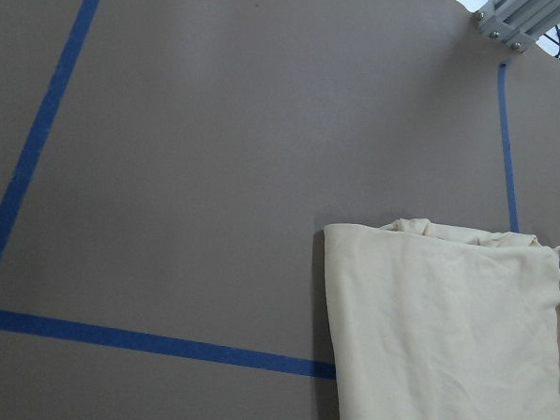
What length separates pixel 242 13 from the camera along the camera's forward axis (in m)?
0.360

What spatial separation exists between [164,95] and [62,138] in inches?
2.95

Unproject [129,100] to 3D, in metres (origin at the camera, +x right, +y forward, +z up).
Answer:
(-0.102, 0.297, 0.075)

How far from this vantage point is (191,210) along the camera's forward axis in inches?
11.40

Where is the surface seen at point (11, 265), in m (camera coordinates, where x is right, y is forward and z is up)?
(-0.148, 0.240, -0.031)

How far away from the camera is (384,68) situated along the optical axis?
1.327ft

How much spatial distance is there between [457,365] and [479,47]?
34.0 centimetres

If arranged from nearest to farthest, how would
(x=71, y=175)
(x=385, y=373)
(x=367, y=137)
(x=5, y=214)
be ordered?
(x=5, y=214)
(x=71, y=175)
(x=385, y=373)
(x=367, y=137)

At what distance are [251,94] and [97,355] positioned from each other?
0.694 ft

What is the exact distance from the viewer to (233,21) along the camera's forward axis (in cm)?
35.4

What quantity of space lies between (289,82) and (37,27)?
183 millimetres

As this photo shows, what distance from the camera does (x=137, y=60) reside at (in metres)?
0.309

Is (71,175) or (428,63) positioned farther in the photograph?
(428,63)

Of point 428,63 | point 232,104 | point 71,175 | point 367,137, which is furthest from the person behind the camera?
point 428,63

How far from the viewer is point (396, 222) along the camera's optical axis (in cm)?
35.1

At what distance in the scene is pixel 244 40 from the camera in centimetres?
35.2

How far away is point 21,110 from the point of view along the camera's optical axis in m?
0.268

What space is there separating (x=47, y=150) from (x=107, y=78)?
0.216 ft

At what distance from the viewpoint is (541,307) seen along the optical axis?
1.244 ft

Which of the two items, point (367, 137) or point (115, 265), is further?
point (367, 137)

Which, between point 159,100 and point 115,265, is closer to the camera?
point 115,265

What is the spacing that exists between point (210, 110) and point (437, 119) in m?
0.220

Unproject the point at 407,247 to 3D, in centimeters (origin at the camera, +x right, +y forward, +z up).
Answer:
(9.9, 34.0, -3.0)
